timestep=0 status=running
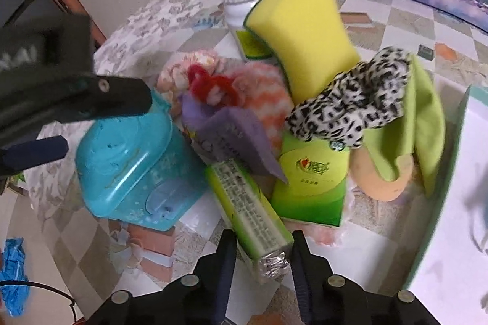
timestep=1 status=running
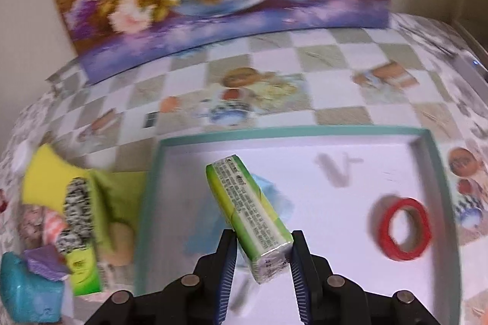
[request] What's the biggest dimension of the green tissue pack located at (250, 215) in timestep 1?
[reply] 71 millimeters.
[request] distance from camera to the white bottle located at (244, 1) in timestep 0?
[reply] 159 millimeters.
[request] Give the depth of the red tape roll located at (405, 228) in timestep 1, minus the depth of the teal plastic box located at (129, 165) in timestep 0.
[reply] 70 millimeters.
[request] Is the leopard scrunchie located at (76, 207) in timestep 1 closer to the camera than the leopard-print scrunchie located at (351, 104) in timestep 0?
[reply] Nope.
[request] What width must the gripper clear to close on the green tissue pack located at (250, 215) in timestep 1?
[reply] 22 millimeters.
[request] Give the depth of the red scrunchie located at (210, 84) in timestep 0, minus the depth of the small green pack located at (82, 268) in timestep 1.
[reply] -43 millimeters.
